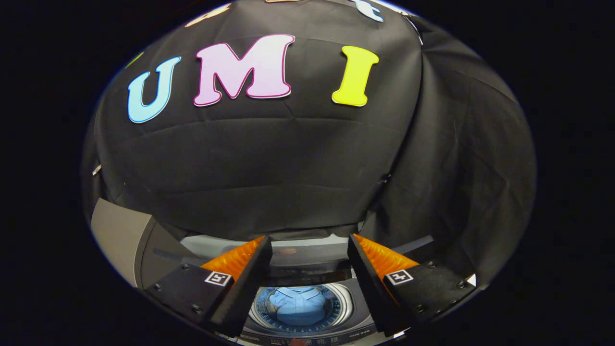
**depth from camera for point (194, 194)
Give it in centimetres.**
57.4 cm

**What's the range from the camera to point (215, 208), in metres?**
0.657 m

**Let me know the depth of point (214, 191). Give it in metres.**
0.598 m

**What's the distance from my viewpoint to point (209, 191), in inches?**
23.2 in

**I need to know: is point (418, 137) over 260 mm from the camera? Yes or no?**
yes

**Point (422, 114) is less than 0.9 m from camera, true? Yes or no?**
yes

